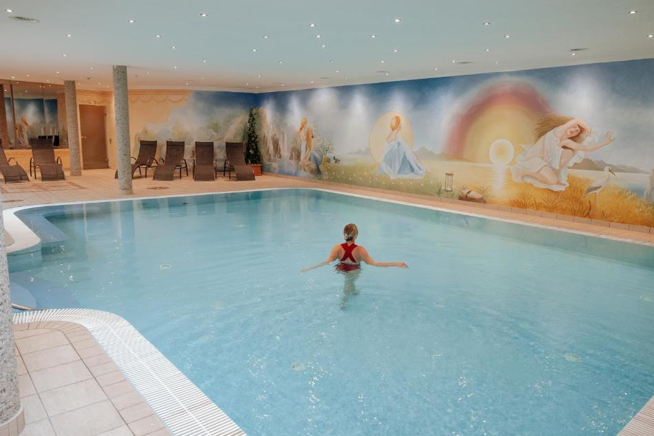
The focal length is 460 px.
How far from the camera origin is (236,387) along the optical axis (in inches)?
155

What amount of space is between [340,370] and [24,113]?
2188 centimetres

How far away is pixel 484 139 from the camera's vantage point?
39.2 feet

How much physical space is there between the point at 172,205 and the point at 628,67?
10.9 metres

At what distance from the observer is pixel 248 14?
6299mm

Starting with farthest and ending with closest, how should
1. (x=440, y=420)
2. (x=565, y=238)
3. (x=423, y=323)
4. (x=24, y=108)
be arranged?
(x=24, y=108) > (x=565, y=238) > (x=423, y=323) > (x=440, y=420)

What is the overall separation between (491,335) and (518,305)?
1.12m

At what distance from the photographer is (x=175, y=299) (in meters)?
5.92

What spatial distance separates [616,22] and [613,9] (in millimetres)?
834

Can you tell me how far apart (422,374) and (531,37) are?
591cm

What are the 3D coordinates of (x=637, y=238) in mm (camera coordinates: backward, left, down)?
(-8725, -5954, 391)

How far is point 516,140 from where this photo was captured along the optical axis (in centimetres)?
1127

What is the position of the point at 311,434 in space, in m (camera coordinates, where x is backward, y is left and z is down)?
(-3.36, 0.12, 1.59)

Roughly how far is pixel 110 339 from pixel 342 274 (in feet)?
11.3

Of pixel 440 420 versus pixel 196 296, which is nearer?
pixel 440 420

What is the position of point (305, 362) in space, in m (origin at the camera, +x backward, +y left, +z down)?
(-4.38, 0.20, 1.38)

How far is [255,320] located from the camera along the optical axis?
536cm

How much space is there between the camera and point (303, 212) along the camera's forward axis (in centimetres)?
1189

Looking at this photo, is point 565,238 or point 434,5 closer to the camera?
point 434,5

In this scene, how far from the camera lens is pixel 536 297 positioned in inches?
245

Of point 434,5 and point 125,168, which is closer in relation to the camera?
point 434,5

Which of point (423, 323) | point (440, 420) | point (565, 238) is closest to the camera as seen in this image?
point (440, 420)

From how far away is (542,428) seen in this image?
346cm
